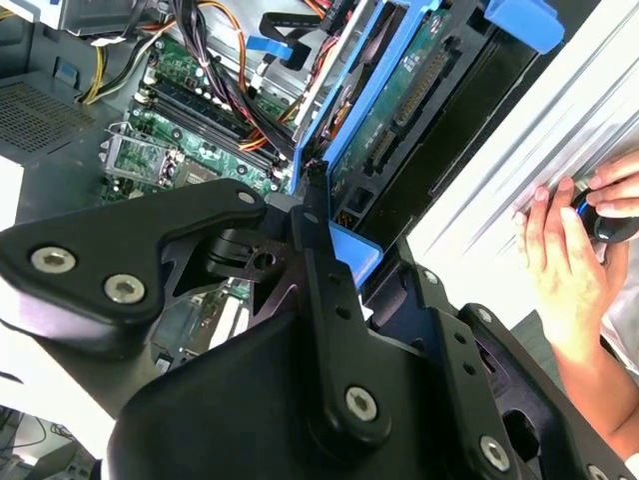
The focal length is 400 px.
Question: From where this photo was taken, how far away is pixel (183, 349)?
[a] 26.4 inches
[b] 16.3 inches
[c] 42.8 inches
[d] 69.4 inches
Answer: [b] 16.3 inches

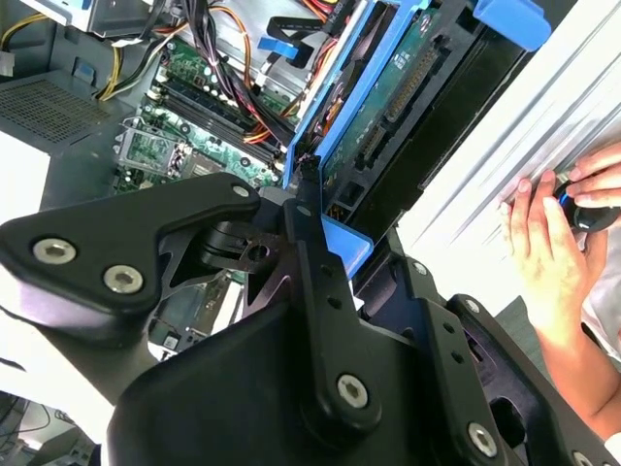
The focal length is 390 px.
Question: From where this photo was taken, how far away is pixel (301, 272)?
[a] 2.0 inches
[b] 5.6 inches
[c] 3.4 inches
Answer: [c] 3.4 inches

